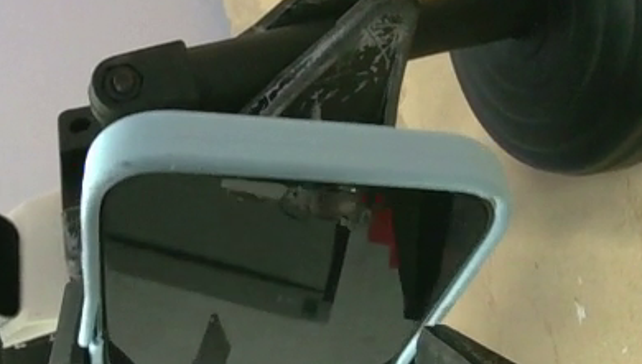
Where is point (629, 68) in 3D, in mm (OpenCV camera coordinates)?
(82, -30, 210)

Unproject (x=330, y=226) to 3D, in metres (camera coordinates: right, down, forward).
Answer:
(0.001, 0.008, 0.124)

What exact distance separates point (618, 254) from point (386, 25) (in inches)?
4.64

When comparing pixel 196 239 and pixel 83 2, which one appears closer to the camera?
pixel 196 239

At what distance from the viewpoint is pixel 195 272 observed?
13.1 cm

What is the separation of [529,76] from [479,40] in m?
0.025

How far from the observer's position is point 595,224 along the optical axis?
0.259 meters

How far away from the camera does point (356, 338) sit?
0.153 m

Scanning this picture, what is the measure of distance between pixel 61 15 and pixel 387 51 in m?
0.522

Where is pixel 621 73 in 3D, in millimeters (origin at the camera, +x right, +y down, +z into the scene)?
(80, -29, 213)

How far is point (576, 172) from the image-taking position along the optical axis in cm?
24.2

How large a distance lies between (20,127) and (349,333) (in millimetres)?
557

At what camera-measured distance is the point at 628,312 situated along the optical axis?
0.252 meters

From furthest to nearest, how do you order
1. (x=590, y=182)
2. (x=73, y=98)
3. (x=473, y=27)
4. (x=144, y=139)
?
(x=73, y=98), (x=590, y=182), (x=473, y=27), (x=144, y=139)

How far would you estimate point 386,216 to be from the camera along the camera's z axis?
0.123 m

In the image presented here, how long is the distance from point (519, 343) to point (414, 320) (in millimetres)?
188

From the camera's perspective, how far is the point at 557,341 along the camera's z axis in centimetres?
29.4

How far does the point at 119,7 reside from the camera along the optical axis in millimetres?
658

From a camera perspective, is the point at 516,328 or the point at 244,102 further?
the point at 516,328

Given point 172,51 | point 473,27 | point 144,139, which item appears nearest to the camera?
point 144,139

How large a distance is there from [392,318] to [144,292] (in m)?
0.051

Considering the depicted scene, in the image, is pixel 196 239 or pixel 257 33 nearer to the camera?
pixel 196 239

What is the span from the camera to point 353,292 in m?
0.139
